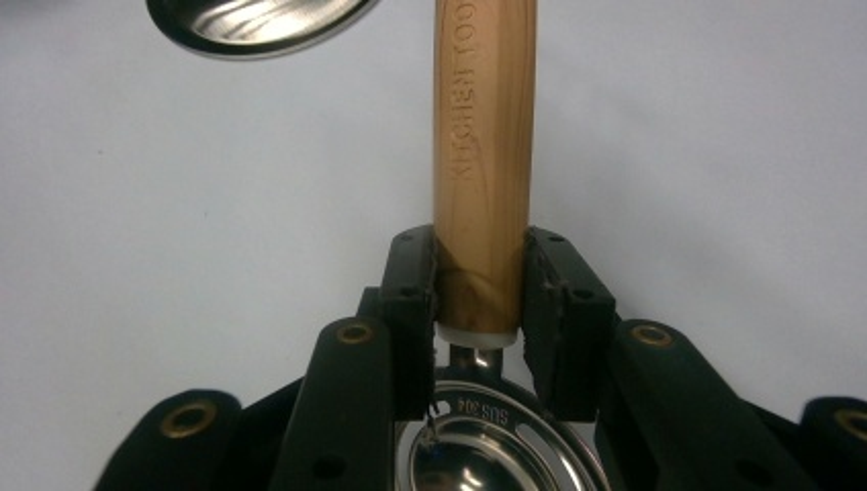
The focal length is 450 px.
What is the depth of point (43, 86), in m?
0.231
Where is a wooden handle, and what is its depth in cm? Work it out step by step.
Location: (485, 27)
Edge pixels: (434, 173), (528, 173)
Size in the image = 528 - 434 = 94 px
Physical size ≈ 2.0 cm
Distance = focal length × physical size / size in the image = 450 × 2.0 / 94 = 9.6 cm
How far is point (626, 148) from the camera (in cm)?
18.4
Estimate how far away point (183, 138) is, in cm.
20.9
